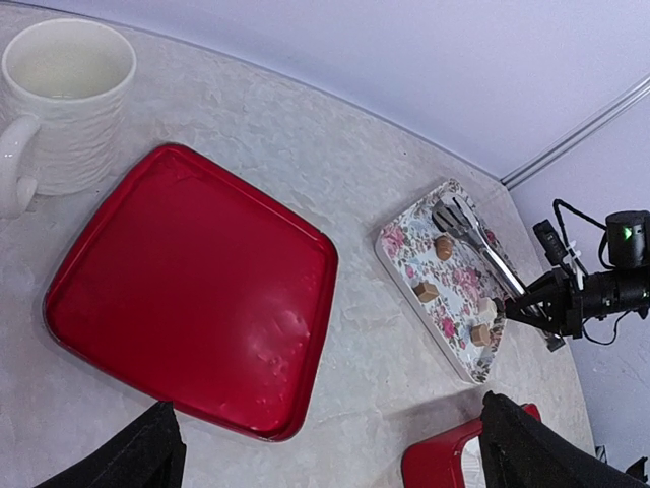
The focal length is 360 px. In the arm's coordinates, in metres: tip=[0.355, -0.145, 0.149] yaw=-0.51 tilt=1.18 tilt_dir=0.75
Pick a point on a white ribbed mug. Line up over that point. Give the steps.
White ribbed mug: pixel (66, 102)
Spot straight below the gripper: (194, 439)
Gap right in the image ≈ -0.130 m
Gap up in the image ≈ 0.136 m
Image right, in the arm's axes = (cos(yaw), sin(yaw)) = (cos(-0.51), sin(-0.51)) = (0.873, -0.488)
Image up, in the arm's axes = (-sin(yaw), cos(yaw)) = (0.488, 0.873)
Move = gap right × image right + gap up × image up = -0.130 × (0.873, -0.488) + 0.136 × (0.488, 0.873) = (-0.047, 0.182) m
New position = tip + move = (0.355, -0.145) + (-0.047, 0.182) = (0.308, 0.037) m
Distance to move = √((-0.047)² + 0.182²) = 0.188 m
Lined up to begin with (within 0.02 m)? 0.188 ≥ 0.02, so no
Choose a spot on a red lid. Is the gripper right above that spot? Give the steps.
Red lid: pixel (183, 294)
Spot straight below the gripper: (194, 439)
Gap right in the image ≈ -0.020 m
Gap up in the image ≈ 0.094 m
Image right, in the arm's axes = (cos(yaw), sin(yaw)) = (cos(-0.51), sin(-0.51)) = (0.873, -0.488)
Image up, in the arm's axes = (-sin(yaw), cos(yaw)) = (0.488, 0.873)
Move = gap right × image right + gap up × image up = -0.020 × (0.873, -0.488) + 0.094 × (0.488, 0.873) = (0.028, 0.092) m
New position = tip + move = (0.355, -0.145) + (0.028, 0.092) = (0.383, -0.053) m
Distance to move = √(0.028² + 0.092²) = 0.096 m
Lined up (within 0.02 m)? 0.096 ≥ 0.02, so no
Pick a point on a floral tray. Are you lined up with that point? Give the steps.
Floral tray: pixel (452, 294)
Spot straight below the gripper: (194, 439)
Gap right in the image ≈ 0.289 m
Gap up in the image ≈ 0.179 m
Image right, in the arm's axes = (cos(yaw), sin(yaw)) = (cos(-0.51), sin(-0.51)) = (0.873, -0.488)
Image up, in the arm's axes = (-sin(yaw), cos(yaw)) = (0.488, 0.873)
Move = gap right × image right + gap up × image up = 0.289 × (0.873, -0.488) + 0.179 × (0.488, 0.873) = (0.340, 0.015) m
New position = tip + move = (0.355, -0.145) + (0.340, 0.015) = (0.695, -0.130) m
Distance to move = √(0.340² + 0.015²) = 0.340 m
Lined up (within 0.02 m)? 0.340 ≥ 0.02, so no
